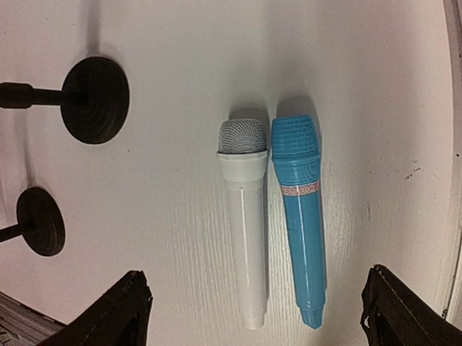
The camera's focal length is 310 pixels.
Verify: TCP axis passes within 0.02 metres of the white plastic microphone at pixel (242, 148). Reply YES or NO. NO
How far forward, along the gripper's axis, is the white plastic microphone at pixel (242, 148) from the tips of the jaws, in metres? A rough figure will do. 0.18 metres
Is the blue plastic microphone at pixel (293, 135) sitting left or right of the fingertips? Right
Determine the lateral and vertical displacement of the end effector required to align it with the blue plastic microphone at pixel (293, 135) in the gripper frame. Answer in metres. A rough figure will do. Right by 0.03 metres; down by 0.03 metres
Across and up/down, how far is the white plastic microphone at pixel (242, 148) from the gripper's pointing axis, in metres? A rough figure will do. Left by 0.01 metres; down by 0.04 metres
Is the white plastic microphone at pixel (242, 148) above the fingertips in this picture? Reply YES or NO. YES
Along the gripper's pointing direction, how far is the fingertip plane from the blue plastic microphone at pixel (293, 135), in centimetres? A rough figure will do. 18 centimetres
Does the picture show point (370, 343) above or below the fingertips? Below
